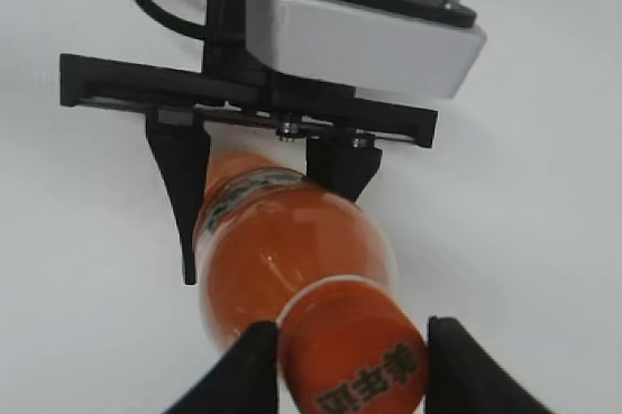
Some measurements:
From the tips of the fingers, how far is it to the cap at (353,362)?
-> 14 millimeters
